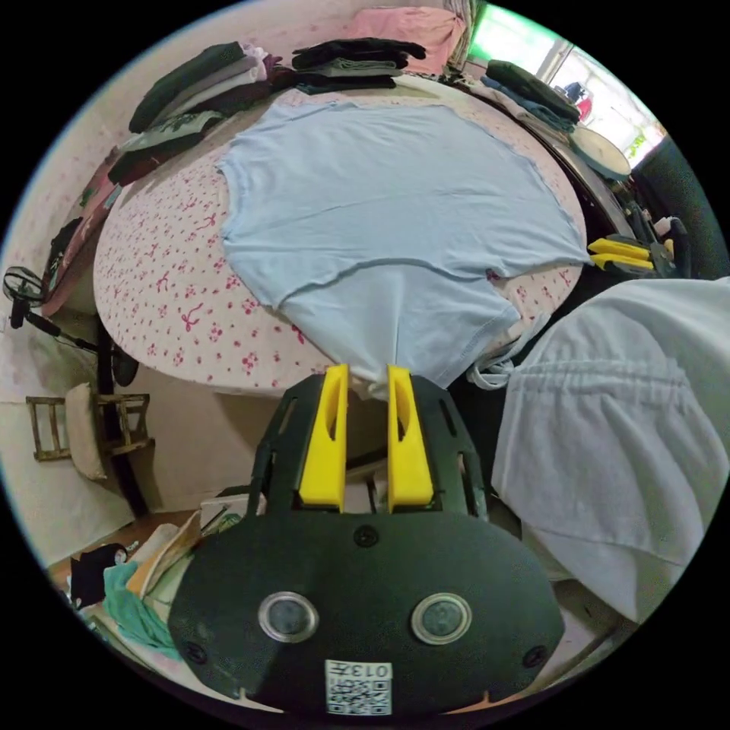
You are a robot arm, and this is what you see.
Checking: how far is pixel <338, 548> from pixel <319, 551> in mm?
They're about 5 millimetres apart.

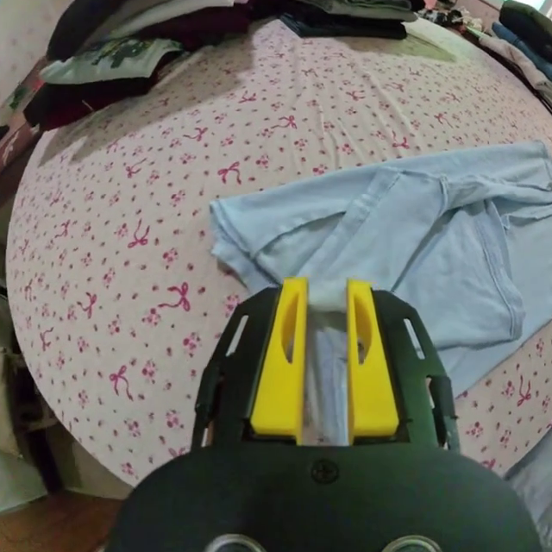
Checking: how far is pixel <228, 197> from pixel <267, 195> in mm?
They're about 40 millimetres apart.

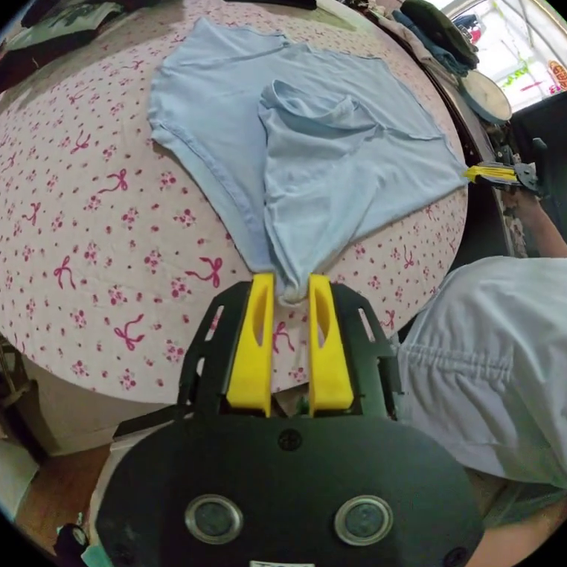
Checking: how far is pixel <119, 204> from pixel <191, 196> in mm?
They're about 67 millimetres apart.

